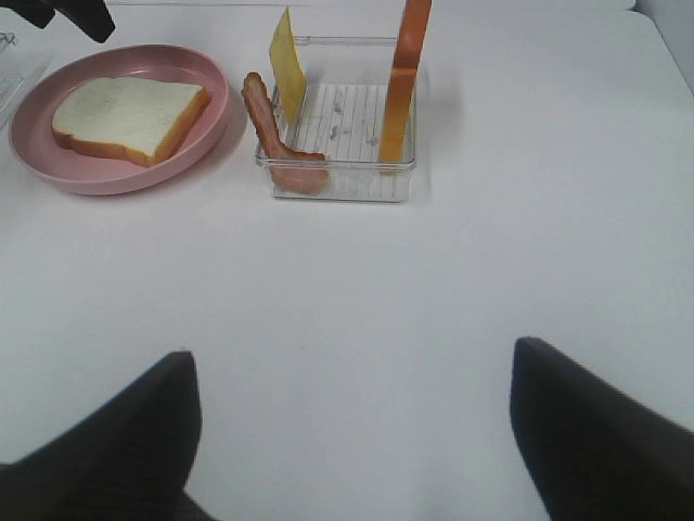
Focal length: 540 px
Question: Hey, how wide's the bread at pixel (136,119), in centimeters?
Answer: 13.0cm

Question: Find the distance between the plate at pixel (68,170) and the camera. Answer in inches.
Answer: 19.7in

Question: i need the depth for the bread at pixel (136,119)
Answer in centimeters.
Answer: 51.3cm

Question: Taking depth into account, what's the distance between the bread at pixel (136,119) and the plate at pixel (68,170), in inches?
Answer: 3.0in

